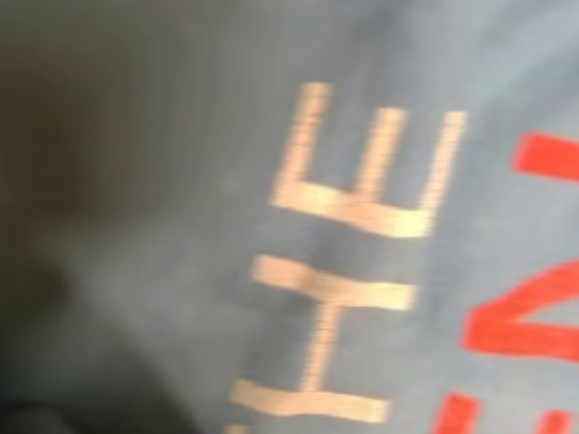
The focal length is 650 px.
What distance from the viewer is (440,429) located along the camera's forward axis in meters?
0.137

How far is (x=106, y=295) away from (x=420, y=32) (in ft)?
0.236

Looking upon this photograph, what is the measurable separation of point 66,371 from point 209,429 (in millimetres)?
31

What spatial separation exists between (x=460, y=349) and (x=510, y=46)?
57 mm

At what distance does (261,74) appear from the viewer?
11.3 centimetres

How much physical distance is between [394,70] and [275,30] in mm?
22

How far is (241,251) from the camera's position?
0.392 ft

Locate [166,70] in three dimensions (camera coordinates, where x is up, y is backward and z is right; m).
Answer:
(0.025, -0.110, -0.021)

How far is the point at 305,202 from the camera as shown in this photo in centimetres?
12.0

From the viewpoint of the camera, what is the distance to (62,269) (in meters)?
0.113

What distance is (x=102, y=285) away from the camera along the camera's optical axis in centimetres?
11.6

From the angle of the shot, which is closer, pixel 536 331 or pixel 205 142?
pixel 205 142

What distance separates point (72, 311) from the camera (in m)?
0.116

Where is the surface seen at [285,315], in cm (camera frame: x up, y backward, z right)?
(-1.9, -12.4, -0.1)

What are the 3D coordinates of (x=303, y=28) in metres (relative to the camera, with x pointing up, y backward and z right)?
(0.031, -0.113, 0.002)

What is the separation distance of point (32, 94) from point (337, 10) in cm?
5.3

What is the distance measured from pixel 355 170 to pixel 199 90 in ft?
0.102

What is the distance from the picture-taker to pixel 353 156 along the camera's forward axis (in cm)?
12.0

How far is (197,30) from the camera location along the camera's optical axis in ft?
0.359
